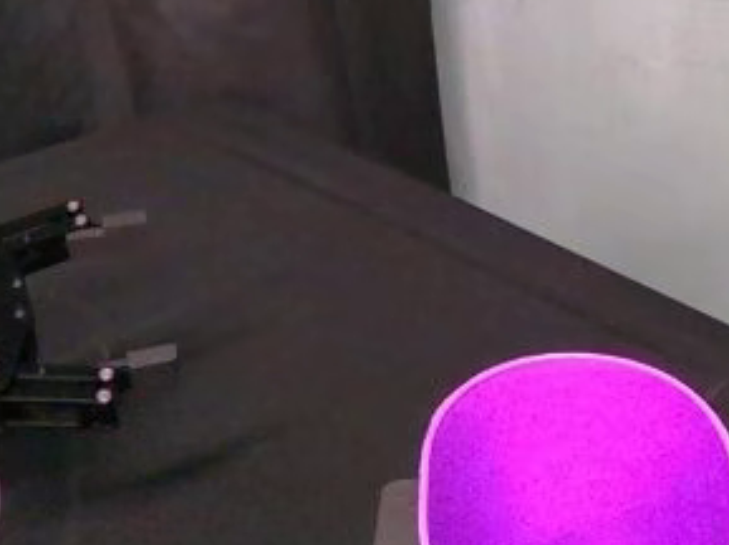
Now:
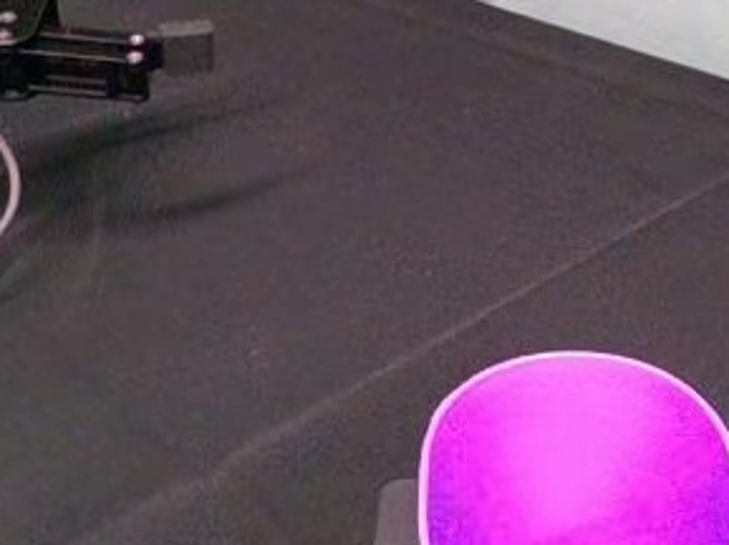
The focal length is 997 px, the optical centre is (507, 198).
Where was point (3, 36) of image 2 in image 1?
out of view
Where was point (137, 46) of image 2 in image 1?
[106, 382]
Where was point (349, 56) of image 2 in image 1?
[319, 269]
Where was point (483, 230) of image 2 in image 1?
hidden
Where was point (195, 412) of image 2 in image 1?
out of view
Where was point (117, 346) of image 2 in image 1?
out of view
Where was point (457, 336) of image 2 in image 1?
out of view
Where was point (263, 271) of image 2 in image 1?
out of view
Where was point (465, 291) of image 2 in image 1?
out of view
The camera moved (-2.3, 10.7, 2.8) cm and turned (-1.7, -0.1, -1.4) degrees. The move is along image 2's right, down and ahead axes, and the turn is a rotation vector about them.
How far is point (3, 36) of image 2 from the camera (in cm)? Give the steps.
Same point in image 1: out of view, so can't triangulate
Depth ≈ 33.2 cm
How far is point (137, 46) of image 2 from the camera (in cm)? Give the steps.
Same point in image 1: (106, 382)
Lens distortion: small
Without the rotation = (106, 382) rotated by (1.7, 0.1, 1.4) degrees = (106, 342)
Shift in y = 342 − 46 = 296 px
Pixels from centre = 342 − 198 = 144 px
Depth = (focal length × move down − pixels from centre × move ahead) / shift = (997 × 10.7 − 144 × 2.8) / 296 = (10667.9 − 403.2) / 296 = 10264.7 / 296 = 34.7 cm
